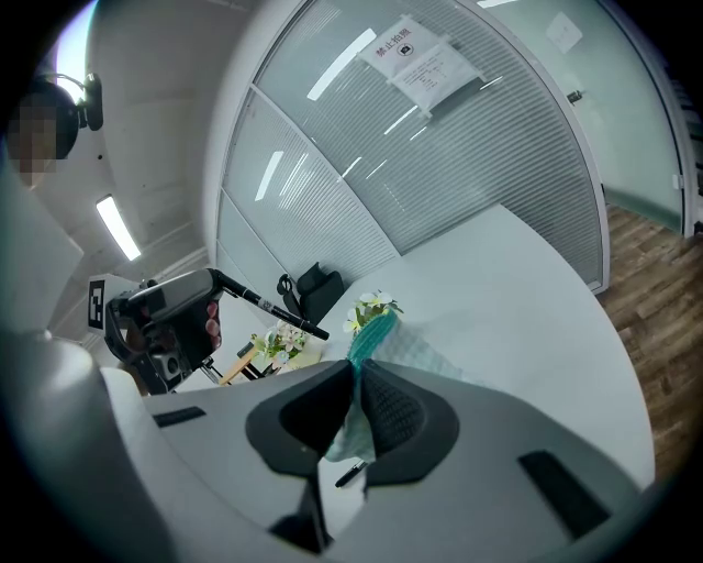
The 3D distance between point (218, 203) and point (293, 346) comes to 2.16 meters.
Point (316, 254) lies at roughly 1.27 meters from the camera.
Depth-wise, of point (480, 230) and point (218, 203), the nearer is point (480, 230).
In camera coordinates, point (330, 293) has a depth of 1.20 meters.
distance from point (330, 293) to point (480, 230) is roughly 0.98 meters
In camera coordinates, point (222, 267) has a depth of 2.65 meters.
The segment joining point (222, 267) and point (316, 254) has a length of 2.61 meters.
